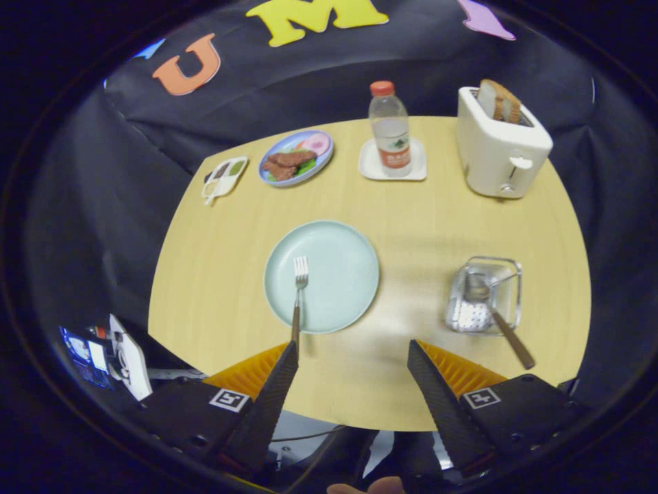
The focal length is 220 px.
<question>In the actual world, pixel [207, 269] is how far from pixel [271, 184]? A rough figure will do. Answer in a sentence.</question>
<answer>The 3D distance between pixel [207, 269] and pixel [271, 184] comes to 11 in.</answer>
<question>How much distance separates the camera from pixel [422, 155]? A rough figure will do. Answer in a sentence.</question>
<answer>Pixel [422, 155] lies at roughly 16 in from the camera.</answer>
<question>Checking: how far is pixel [271, 184] from my camera right now? A rough figure will do. Answer in a sentence.</question>
<answer>Pixel [271, 184] has a depth from the camera of 19 in.</answer>
<question>What distance is pixel [404, 283] from the camera at? A rough figure will do. Answer in a sentence.</question>
<answer>From the look of it, pixel [404, 283] is 12 in from the camera.</answer>
<question>What's the z-distance of pixel [255, 307] from the camera? A rough figure will do. Answer in a sentence.</question>
<answer>The distance between the lens and pixel [255, 307] is 15 in.</answer>
<question>For this image, determine the depth of pixel [245, 183]. A rough figure will do. Answer in a sentence.</question>
<answer>Relative to the camera, pixel [245, 183] sits at a depth of 22 in.</answer>
<question>From where this photo was taken, how far away is pixel [207, 269]? A rough figure will do. Answer in a sentence.</question>
<answer>Pixel [207, 269] sits 18 in from the camera.</answer>
<question>How long would a straight line from pixel [404, 283] to pixel [245, 183] be? A rough figure will do. Tell me briefly.</question>
<answer>Straight-line distance, pixel [404, 283] to pixel [245, 183]: 20 in.</answer>
